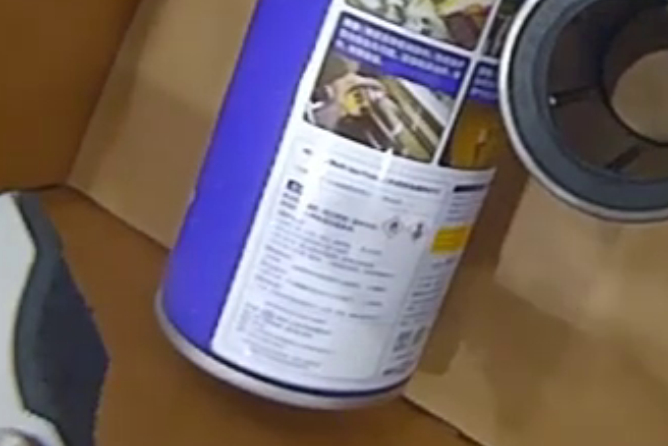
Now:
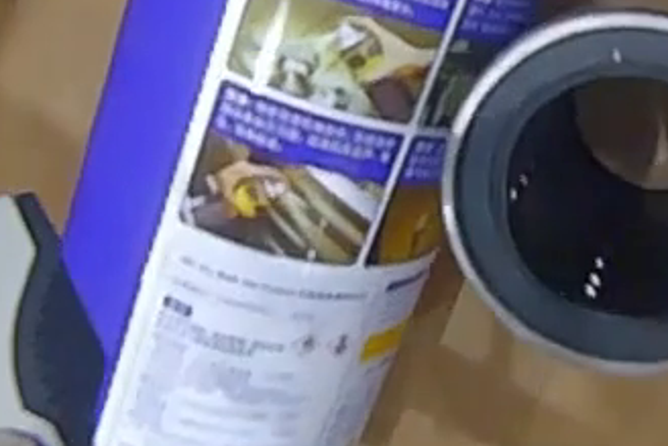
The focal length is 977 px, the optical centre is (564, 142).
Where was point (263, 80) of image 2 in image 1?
[371, 11]
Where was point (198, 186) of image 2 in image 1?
[319, 93]
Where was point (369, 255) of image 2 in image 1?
[443, 156]
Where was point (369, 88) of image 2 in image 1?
[447, 19]
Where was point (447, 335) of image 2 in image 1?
[498, 273]
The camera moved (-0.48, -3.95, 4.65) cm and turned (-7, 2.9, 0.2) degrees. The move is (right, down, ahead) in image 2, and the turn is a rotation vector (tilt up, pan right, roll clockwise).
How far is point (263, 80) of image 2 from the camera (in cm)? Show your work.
In image 1: (371, 11)
Lens distortion: small
With the camera's turn undone = (371, 11) rotated by (7, -2.9, -0.2) degrees = (313, -115)
Disparity in y = -115 − 80 = -195 px
Pixels from centre = -115 − 142 = -257 px
Depth = (focal length × move down − pixels from centre × move ahead) / disparity = (977 × (-3.95) − (-257) × 4.65) / (-195) = (-3859.15 − (-1195.05)) / (-195) = -2664.1 / (-195) = 13.7 cm
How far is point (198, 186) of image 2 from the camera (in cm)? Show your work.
In image 1: (319, 93)
Lens distortion: small
With the camera's turn undone = (319, 93) rotated by (7, -2.9, -0.2) degrees = (261, -29)
Disparity in y = -29 − 186 = -215 px
Pixels from centre = -29 − 142 = -171 px
Depth = (focal length × move down − pixels from centre × move ahead) / disparity = (977 × (-3.95) − (-171) × 4.65) / (-215) = (-3859.15 − (-795.15)) / (-215) = -3064 / (-215) = 14.3 cm
